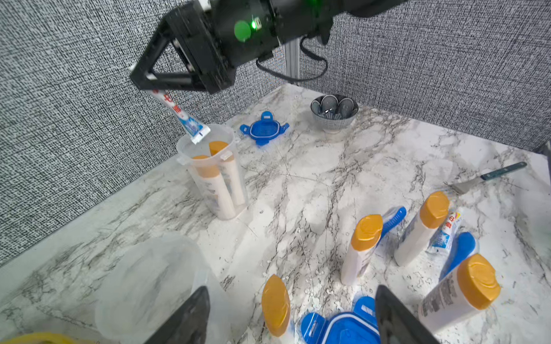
The range from the camera to the point at (218, 143) is 31.5 cm.
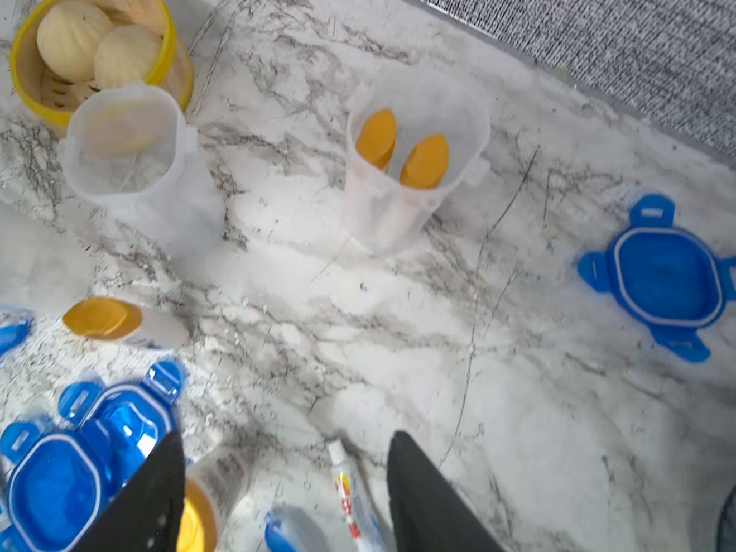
The range from the camera to the point at (104, 1) is 33.1 cm.
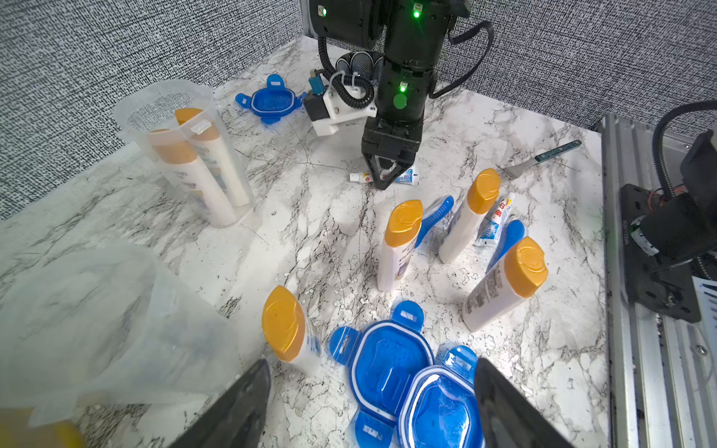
The range from the camera to the point at (212, 243) is 30.2 cm.
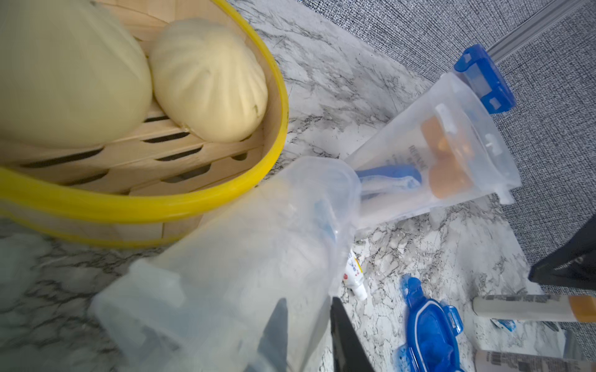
The range from the camera to the point at (334, 28) is 37.8 cm.
